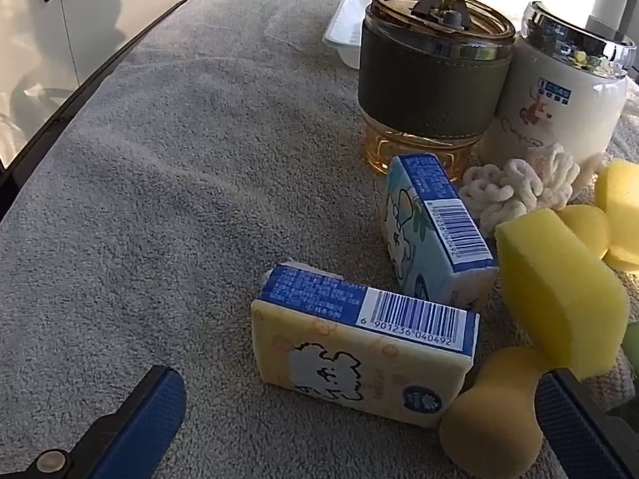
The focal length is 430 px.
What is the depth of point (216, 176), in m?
0.256
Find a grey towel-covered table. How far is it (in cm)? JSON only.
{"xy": [155, 238], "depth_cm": 21.7}
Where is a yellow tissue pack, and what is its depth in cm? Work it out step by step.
Location: (362, 355)
Opposite edges: (251, 315), (466, 376)
Size in pixels = √((466 - 251)² + (376 - 315)²) = 223 px
Actual size ≈ 7.4 cm
Depth = focal length × actual size / size in pixels = 430 × 7.4 / 223 = 14.3 cm
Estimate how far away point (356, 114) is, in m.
0.322
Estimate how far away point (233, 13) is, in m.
0.500
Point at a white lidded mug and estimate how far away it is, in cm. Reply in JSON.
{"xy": [565, 100], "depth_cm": 21.2}
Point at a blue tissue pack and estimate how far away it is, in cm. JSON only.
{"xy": [434, 231], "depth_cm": 16.4}
